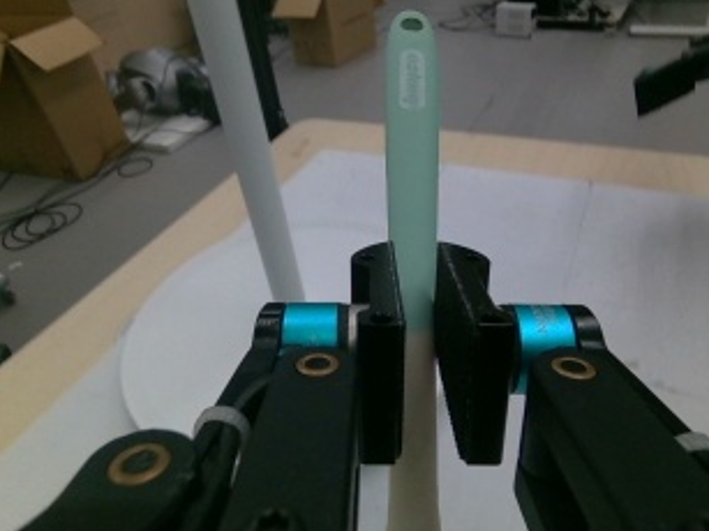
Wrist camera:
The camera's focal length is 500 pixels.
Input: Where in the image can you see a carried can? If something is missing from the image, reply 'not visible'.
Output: not visible
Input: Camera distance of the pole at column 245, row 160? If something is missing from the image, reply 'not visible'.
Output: 24 centimetres.
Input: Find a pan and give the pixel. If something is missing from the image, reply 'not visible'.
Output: not visible
